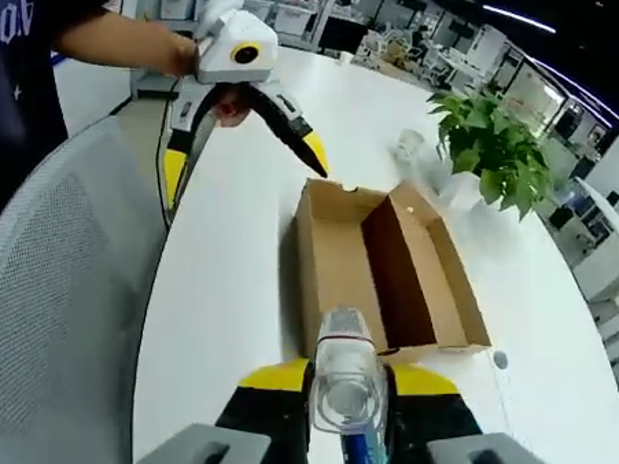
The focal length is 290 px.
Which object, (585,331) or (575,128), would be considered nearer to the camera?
(585,331)

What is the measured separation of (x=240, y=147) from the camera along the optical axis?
632 millimetres

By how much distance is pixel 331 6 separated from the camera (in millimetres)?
1603

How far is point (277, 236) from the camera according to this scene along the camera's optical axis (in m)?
0.49

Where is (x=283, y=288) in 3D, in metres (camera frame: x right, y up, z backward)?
(-0.040, -0.085, -0.428)

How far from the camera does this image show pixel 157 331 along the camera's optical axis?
1.078ft

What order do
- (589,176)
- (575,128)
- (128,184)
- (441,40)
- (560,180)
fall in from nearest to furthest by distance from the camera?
(128,184) < (560,180) < (589,176) < (575,128) < (441,40)

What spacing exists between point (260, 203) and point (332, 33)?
2432 millimetres

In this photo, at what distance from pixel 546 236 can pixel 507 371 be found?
0.71 m

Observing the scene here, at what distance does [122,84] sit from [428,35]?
6.18 meters

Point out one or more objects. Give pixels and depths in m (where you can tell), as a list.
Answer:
- clear plastic bottle [345, 383]
- open brown cardboard box [378, 264]: 0.492 m

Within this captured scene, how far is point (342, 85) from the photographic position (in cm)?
112.3

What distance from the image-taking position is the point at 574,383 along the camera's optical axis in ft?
1.32

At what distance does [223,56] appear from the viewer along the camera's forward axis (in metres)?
0.21

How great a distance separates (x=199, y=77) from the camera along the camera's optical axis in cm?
23.3

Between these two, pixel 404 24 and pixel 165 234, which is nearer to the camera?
pixel 165 234

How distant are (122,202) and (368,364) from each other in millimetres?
381

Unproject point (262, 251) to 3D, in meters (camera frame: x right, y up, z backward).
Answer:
(-0.075, -0.032, -0.463)
